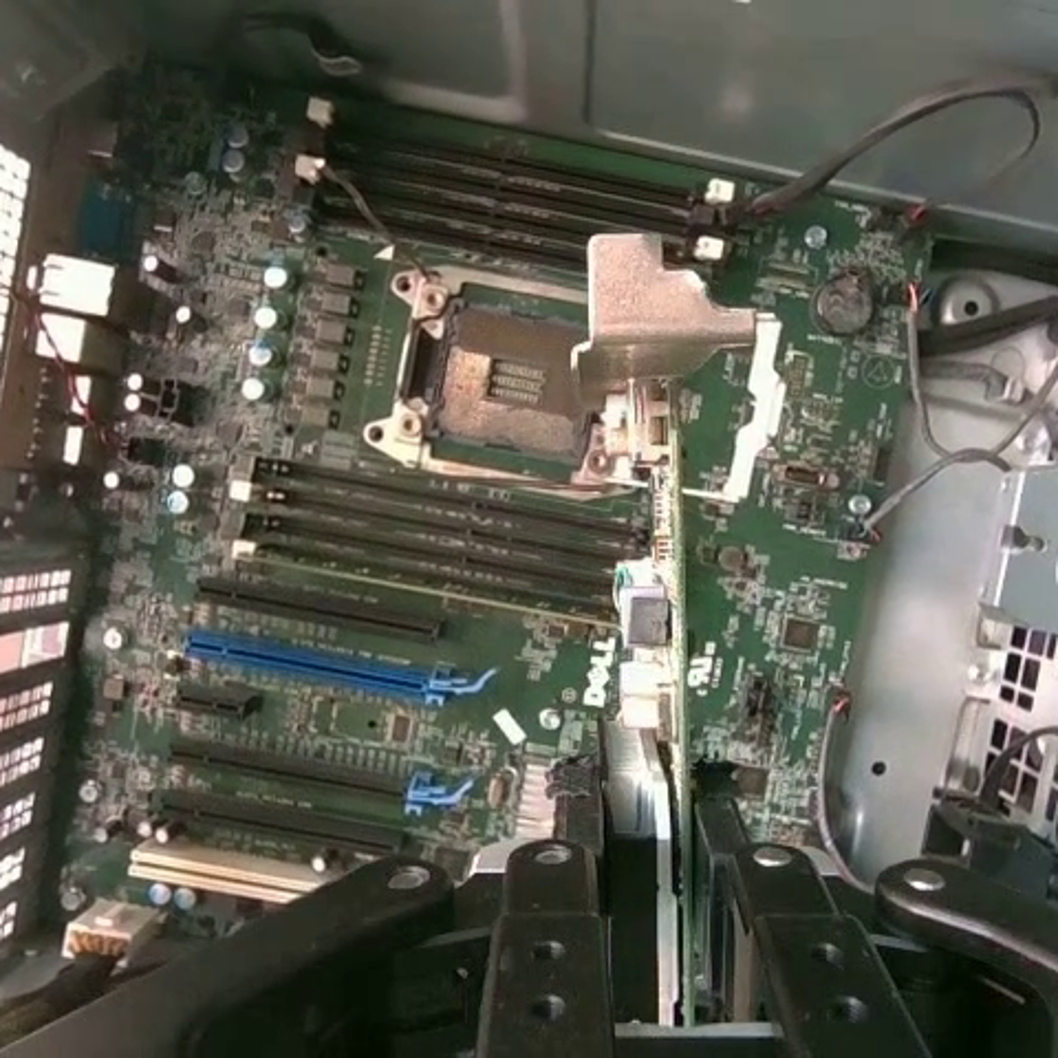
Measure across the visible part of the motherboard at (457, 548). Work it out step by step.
Physical size ≈ 29.1 cm
Edge pixels: (87, 485), (858, 618)
Apparent size = sqrt((858 - 87)^2 + (618 - 485)^2) = 782 px
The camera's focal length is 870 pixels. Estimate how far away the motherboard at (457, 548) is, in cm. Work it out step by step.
Distance from the camera = focal length * physical size / apparent size = 870 * 29.1 / 782 = 32.4 cm
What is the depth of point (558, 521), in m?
0.321
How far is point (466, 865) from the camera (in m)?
0.327
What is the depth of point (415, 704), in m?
0.324
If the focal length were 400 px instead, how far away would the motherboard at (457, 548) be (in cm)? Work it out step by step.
Distance from the camera = focal length * physical size / apparent size = 400 * 29.1 / 782 = 14.9 cm
